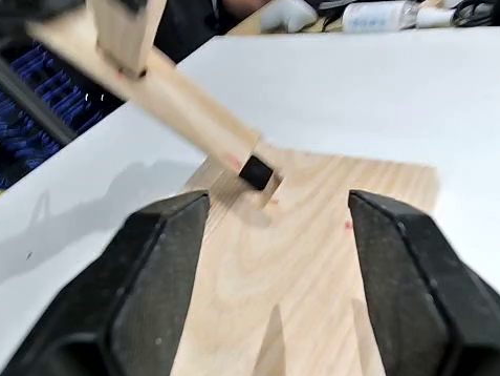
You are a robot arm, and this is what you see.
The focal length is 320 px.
Tell me if the small bottle would slide into a 6 cm opening without touching the sides.
Yes
camera to the small bottle distance pls
Answer in centimetres.
40.4 cm
What's the distance from my viewpoint to the board @ (279, 335)? Answer in centimetres.
17.4 cm
How long does the small bottle measure from end to end? Answer in centimetres.
13.7 cm
